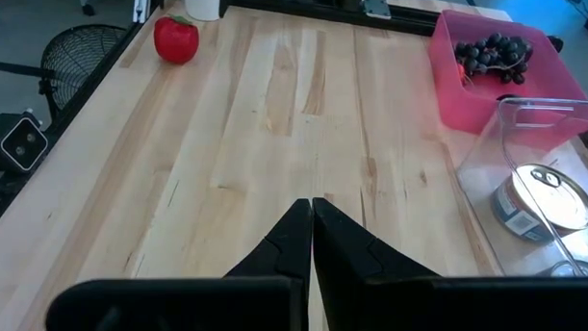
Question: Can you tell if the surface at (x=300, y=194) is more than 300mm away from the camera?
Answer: Yes

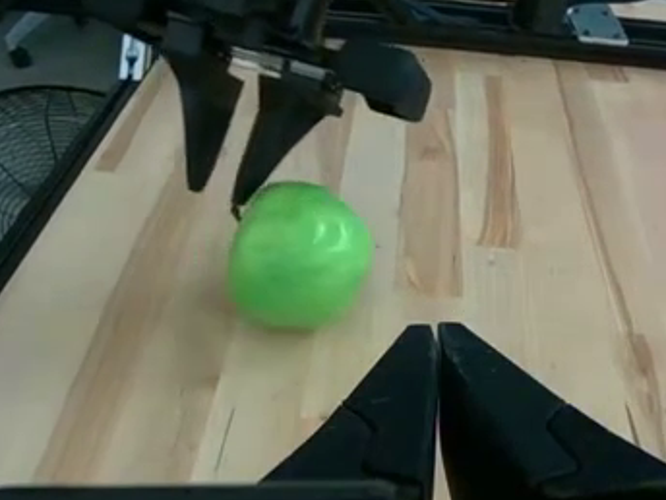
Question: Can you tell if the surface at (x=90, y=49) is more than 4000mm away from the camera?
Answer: No

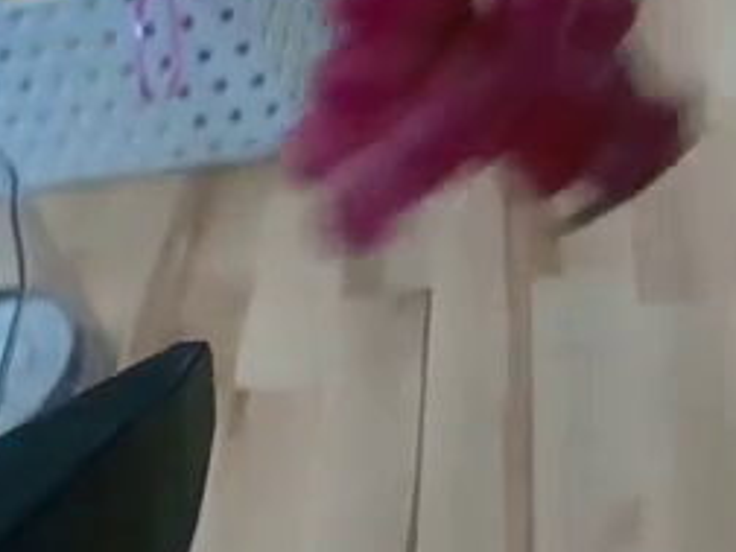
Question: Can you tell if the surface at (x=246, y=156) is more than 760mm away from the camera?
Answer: No

